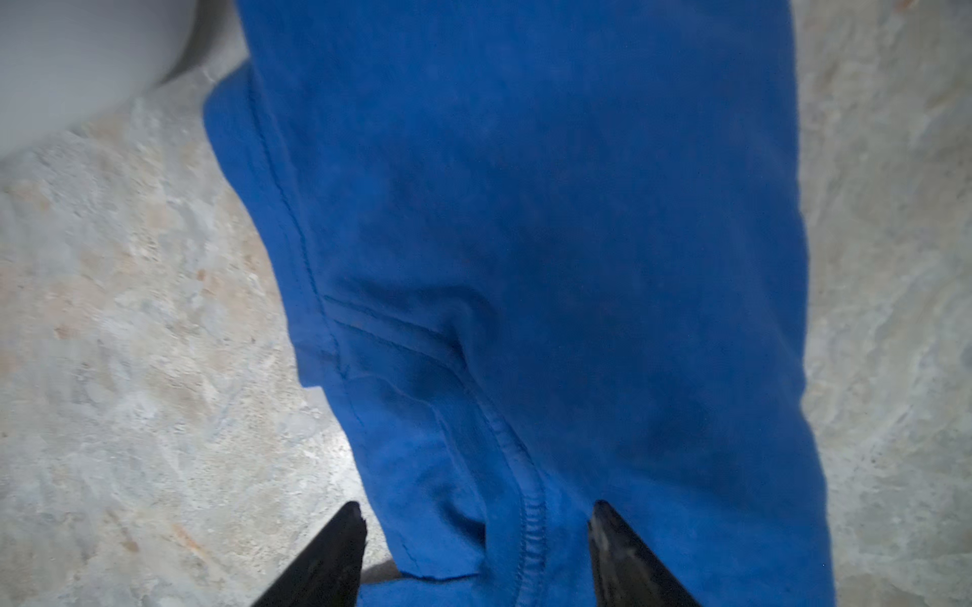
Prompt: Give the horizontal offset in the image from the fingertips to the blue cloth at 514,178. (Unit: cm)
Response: right: 1.7

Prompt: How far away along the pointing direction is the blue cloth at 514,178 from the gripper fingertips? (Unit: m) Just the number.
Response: 0.059

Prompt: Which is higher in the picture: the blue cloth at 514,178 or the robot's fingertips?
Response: the blue cloth at 514,178

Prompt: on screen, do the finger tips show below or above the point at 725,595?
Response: above

